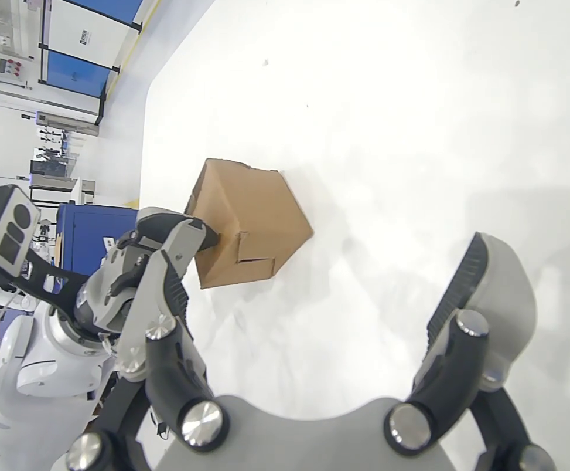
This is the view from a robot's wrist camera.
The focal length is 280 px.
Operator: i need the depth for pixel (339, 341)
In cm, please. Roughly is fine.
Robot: 23
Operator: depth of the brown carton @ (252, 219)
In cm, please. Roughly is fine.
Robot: 23
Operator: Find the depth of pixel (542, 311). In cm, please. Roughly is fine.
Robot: 13
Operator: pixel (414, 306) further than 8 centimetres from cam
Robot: yep
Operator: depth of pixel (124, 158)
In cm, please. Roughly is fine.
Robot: 366
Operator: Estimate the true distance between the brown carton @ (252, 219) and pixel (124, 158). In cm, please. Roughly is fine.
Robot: 410
